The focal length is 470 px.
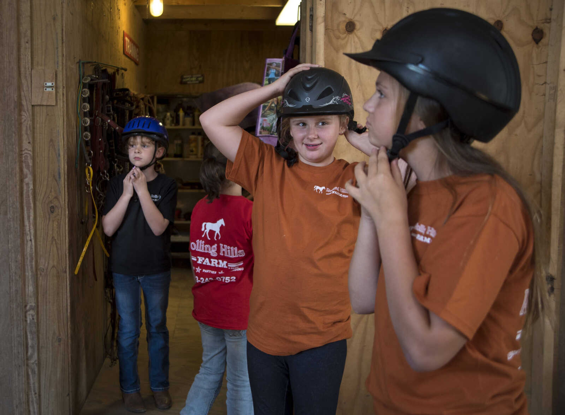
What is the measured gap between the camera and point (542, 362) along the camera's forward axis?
7.41 ft

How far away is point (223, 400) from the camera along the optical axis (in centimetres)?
294

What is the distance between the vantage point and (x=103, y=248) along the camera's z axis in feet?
9.16

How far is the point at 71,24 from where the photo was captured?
2.52 meters

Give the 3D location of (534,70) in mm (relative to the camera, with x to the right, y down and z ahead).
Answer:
(1235, -674, 2293)

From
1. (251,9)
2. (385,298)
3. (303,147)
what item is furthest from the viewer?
(251,9)

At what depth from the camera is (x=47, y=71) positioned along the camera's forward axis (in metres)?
2.34

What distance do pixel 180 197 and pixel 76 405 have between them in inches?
175

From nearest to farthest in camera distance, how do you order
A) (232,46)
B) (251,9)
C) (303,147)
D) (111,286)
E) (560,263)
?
(303,147) → (560,263) → (111,286) → (251,9) → (232,46)

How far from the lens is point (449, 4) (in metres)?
2.33

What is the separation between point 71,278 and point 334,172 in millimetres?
1666

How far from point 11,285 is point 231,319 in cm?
115

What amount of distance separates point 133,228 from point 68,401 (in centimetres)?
99

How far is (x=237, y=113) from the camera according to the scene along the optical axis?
1.68 metres

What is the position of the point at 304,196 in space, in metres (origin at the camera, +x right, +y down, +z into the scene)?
(0.08, -0.04, 1.63)

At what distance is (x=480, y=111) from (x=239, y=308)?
61.9 inches

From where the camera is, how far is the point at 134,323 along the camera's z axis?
276cm

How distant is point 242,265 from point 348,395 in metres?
0.89

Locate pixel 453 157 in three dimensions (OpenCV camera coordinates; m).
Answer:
(0.35, -0.10, 0.97)

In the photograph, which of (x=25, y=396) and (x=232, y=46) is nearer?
(x=25, y=396)

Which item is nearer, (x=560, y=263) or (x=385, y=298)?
(x=385, y=298)

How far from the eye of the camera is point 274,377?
5.31 feet

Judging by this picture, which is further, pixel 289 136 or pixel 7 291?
pixel 7 291
